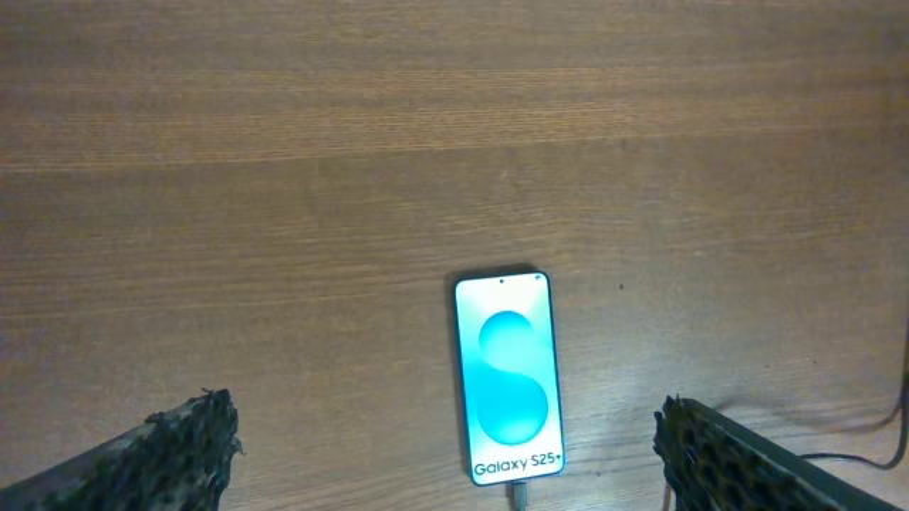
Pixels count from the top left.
Input: Would the phone near (512, 376) remain out ahead of the end effector after it moves 0.086 meters forward?
Output: yes
Input: Does the end effector need a leftward or rightward shift to align with the phone near (512, 376)?
Output: right
